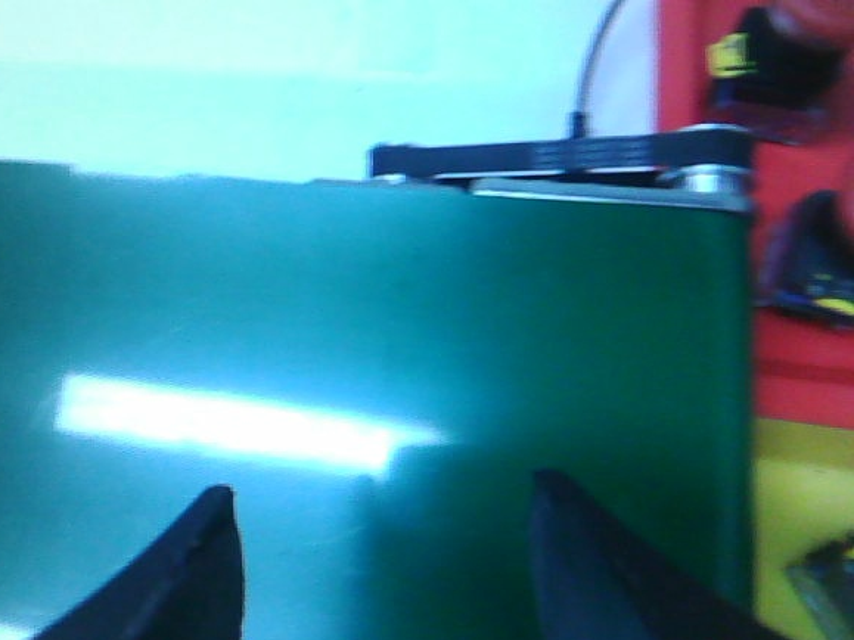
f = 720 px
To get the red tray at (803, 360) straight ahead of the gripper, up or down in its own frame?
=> Down.
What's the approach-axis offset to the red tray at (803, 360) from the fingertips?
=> About 14.0 cm.
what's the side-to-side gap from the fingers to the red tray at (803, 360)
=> 14.5 cm right.
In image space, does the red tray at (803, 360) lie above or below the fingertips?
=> Above.
